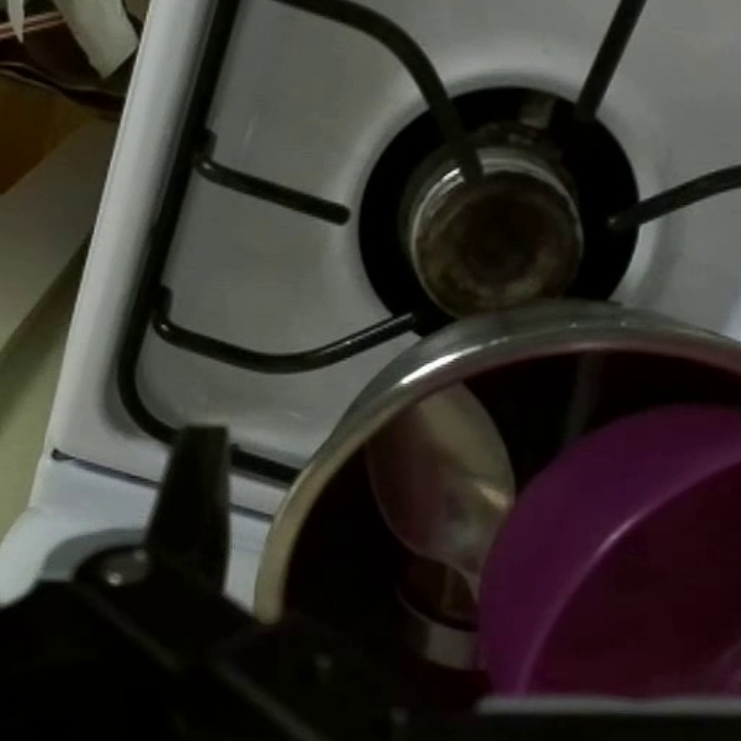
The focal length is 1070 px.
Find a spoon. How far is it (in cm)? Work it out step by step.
Position in the image: (439, 467)
Edges: (393, 532), (508, 456)
Size in pixels = √((508 - 393)² + (532 - 456)²) = 138 px
Actual size ≈ 4.0 cm
Depth = focal length · actual size / size in pixels = 1070 · 4.0 / 138 = 31.0 cm
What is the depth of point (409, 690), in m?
0.090
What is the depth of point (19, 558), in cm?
37.4
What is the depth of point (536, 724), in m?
0.093
